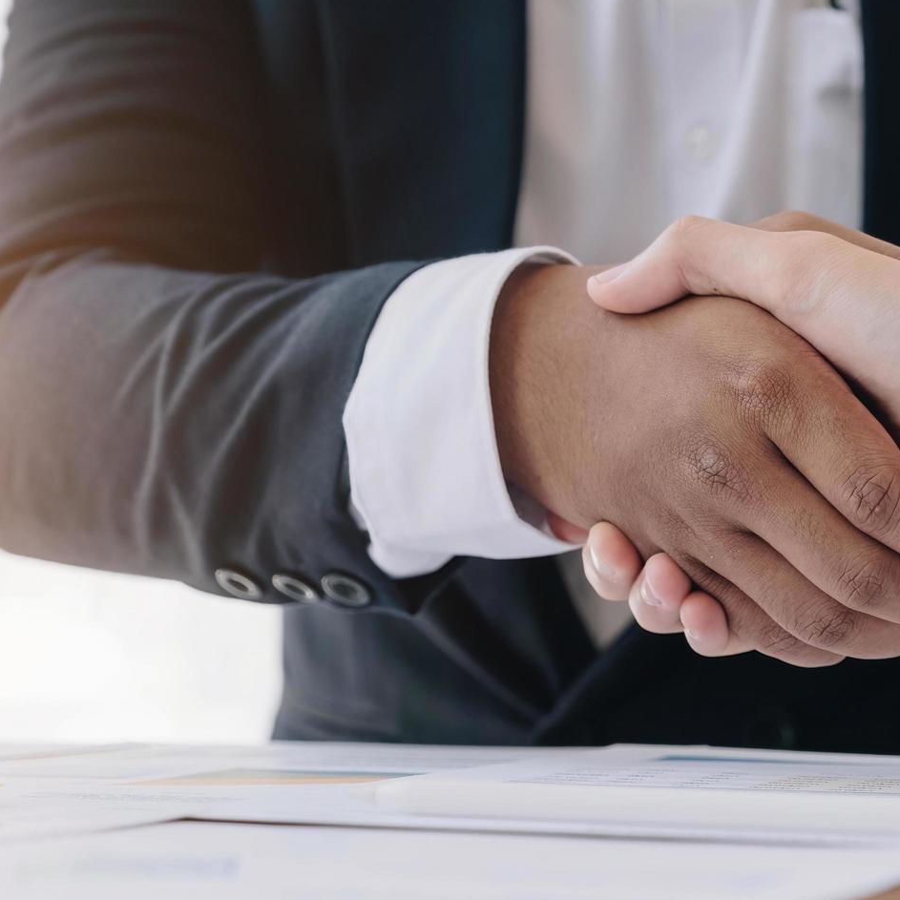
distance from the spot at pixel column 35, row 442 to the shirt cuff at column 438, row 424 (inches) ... 7
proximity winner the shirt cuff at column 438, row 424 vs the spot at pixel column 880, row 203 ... shirt cuff at column 438, row 424
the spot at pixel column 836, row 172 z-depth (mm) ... 829
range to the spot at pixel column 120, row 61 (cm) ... 83
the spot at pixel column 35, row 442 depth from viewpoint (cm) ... 74
